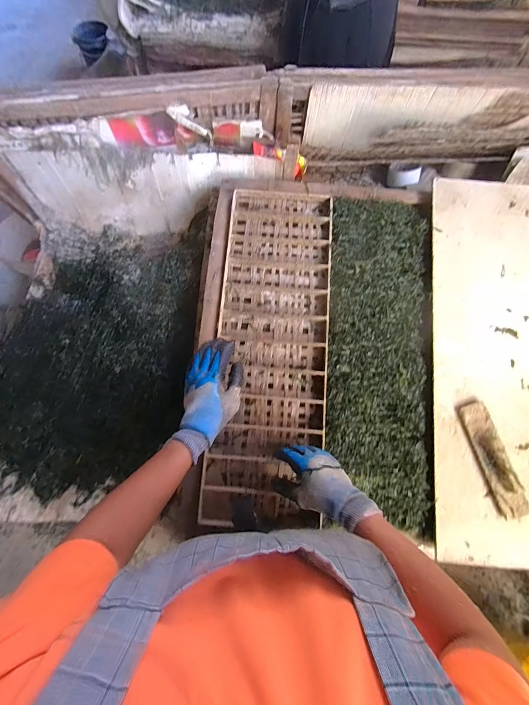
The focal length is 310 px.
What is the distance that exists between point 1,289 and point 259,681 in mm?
1780

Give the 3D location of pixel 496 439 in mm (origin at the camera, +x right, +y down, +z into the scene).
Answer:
(445, 167, 587)

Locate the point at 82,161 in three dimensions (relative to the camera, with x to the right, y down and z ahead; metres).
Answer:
(-0.457, -0.480, 0.769)

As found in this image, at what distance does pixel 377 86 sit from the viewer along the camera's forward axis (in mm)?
706

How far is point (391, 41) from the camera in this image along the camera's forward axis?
115.8 cm

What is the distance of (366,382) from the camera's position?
24.92 inches

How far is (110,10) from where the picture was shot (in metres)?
1.261

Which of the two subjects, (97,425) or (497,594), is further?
(497,594)

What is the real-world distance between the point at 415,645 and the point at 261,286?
606 millimetres

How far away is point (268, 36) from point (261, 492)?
5.688 ft

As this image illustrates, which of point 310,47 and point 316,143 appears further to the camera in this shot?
point 310,47

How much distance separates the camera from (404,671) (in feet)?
0.625

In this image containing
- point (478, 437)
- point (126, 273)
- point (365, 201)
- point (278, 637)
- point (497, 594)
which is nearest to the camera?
point (278, 637)

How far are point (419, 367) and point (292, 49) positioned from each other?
50.21 inches

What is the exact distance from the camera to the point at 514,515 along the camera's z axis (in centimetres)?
58.0

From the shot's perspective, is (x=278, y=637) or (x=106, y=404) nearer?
(x=278, y=637)

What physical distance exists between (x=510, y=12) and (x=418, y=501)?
71.32 inches

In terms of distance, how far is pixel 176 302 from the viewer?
0.764m

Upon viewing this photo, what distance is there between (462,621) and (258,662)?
0.276 metres

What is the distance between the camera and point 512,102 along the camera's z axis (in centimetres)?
71.7

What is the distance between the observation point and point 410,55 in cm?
131.3

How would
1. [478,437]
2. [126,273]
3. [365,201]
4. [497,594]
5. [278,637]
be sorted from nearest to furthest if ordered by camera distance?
[278,637] < [478,437] < [365,201] < [126,273] < [497,594]

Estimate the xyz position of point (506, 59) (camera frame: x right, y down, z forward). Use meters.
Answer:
(1.021, -1.236, 1.291)
